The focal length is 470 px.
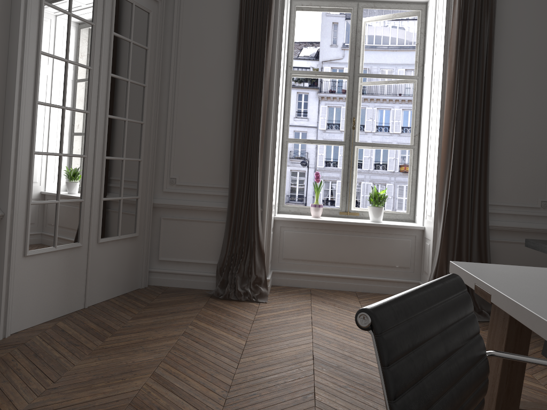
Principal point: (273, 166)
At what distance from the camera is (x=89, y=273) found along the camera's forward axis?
3.66 m

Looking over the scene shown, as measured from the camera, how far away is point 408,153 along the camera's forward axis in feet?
25.4

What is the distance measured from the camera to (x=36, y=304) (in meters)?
3.20

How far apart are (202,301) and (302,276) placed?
1142 mm

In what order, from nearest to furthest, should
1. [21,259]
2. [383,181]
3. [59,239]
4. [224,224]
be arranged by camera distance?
[21,259]
[59,239]
[224,224]
[383,181]

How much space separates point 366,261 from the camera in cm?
469

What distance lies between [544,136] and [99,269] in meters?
4.01

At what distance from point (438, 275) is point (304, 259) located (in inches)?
50.2

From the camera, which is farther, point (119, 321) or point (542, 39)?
point (542, 39)

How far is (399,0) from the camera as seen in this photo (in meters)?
4.98

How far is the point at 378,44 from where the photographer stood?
25.8ft

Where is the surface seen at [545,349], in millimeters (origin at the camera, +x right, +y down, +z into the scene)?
(1848, 1245, 3206)

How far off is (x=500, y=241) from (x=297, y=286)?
6.37 ft

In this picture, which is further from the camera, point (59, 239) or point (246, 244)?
point (246, 244)

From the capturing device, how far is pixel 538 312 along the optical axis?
151 centimetres

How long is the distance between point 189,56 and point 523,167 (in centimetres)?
324

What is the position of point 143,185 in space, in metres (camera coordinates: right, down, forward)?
(-1.18, 0.17, 4.28)

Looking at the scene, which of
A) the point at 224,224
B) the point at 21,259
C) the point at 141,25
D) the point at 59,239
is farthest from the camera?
the point at 224,224

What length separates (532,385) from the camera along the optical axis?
273 cm

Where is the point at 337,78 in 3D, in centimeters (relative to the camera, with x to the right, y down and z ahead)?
(71, -97, 518)

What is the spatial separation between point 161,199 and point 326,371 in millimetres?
2359

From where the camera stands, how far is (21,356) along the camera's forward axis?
2.70 meters
